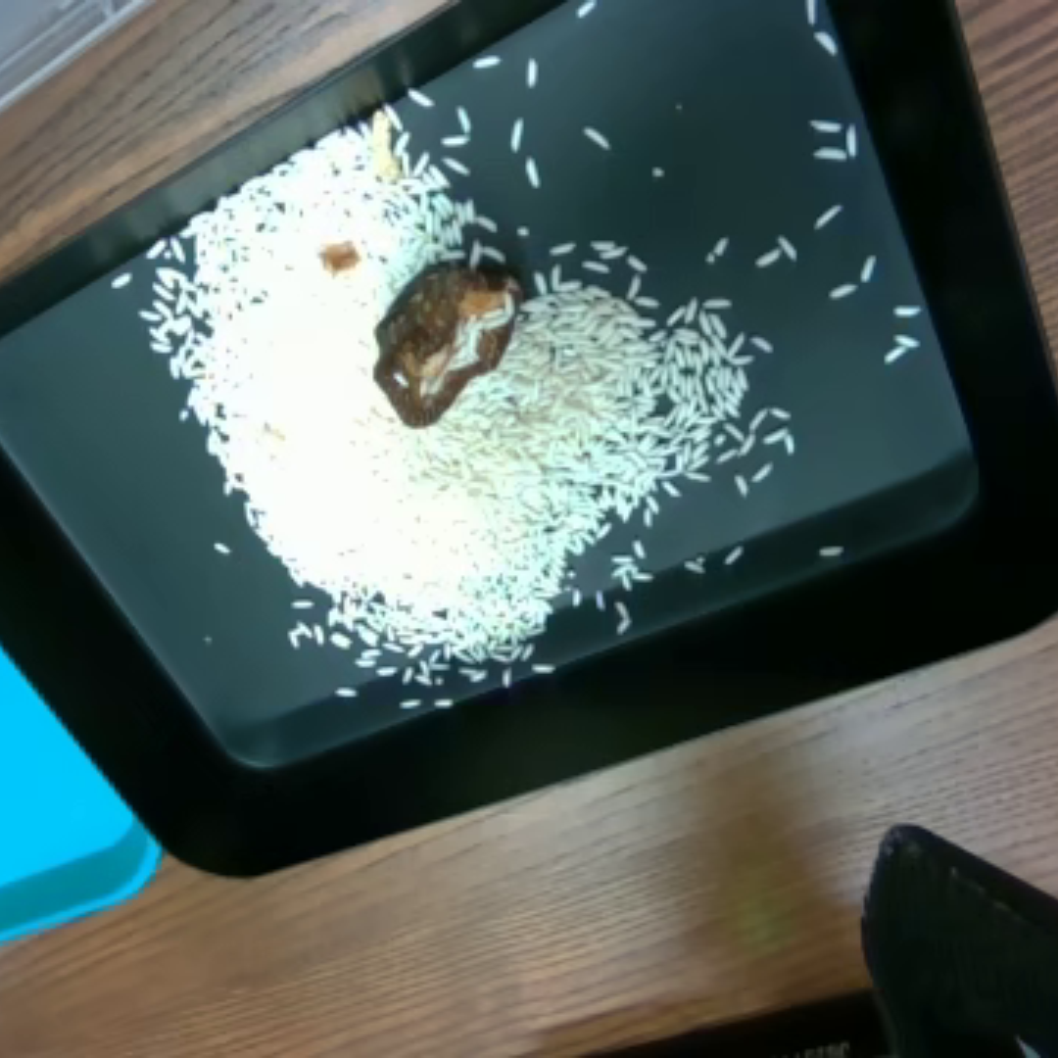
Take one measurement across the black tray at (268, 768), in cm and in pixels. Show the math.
Physical span ≈ 19.6 cm
Edge pixels: (353, 69), (575, 773)
Span in pixels = sqrt((575 - 353)^2 + (773 - 69)^2) = 738 px
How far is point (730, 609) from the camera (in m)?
0.277
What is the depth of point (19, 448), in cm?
28.6
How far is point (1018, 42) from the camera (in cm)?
20.9
